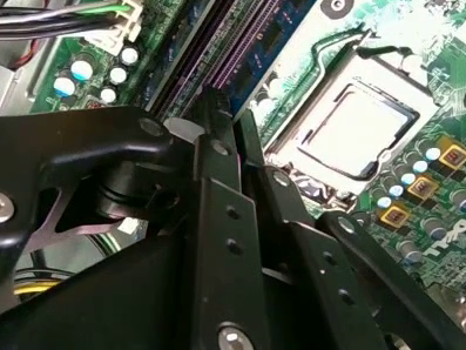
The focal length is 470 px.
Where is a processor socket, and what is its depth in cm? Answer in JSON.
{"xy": [364, 113], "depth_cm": 18.4}
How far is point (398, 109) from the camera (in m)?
0.184
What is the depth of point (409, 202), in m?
0.214
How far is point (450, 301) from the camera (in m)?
0.247
